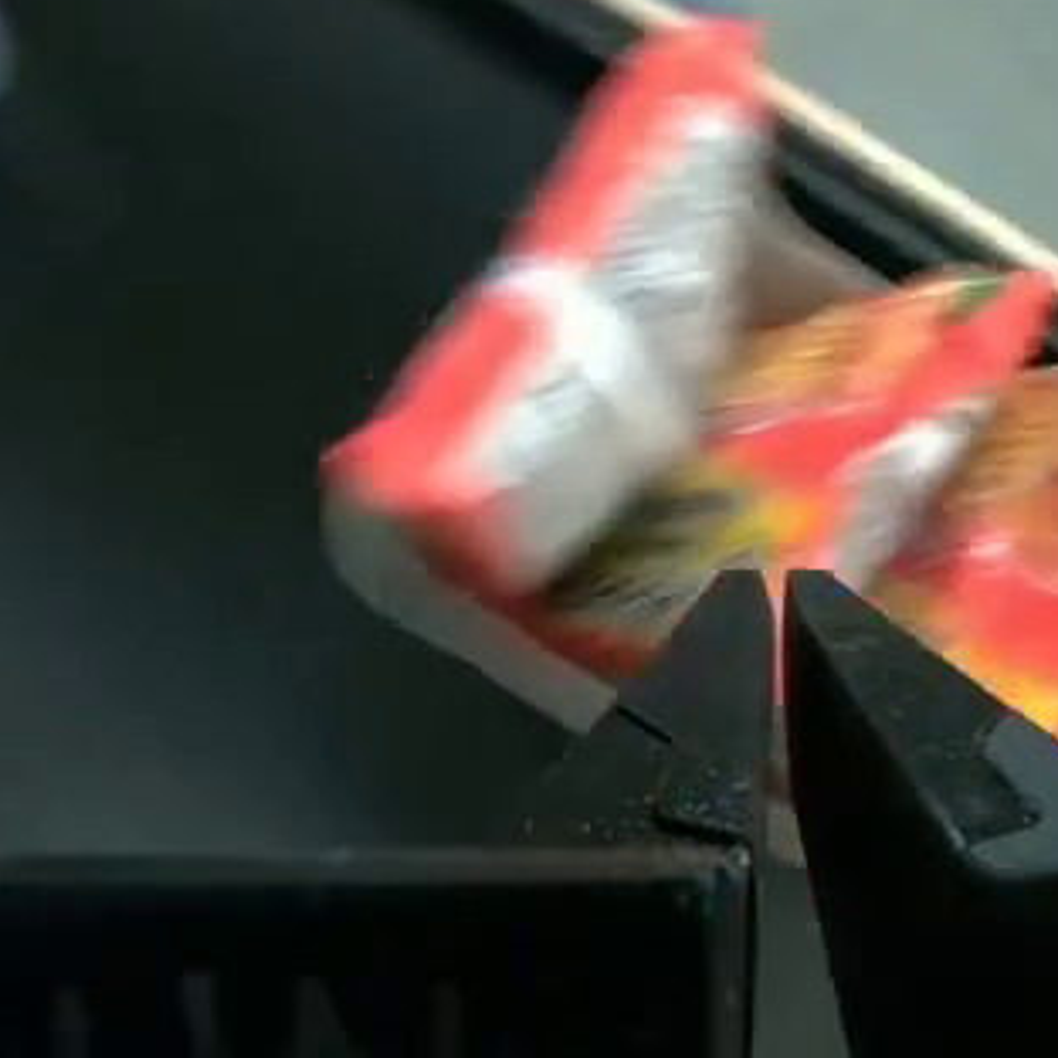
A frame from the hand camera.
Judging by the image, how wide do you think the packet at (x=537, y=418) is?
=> 5.1 cm
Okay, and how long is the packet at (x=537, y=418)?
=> 11.5 cm
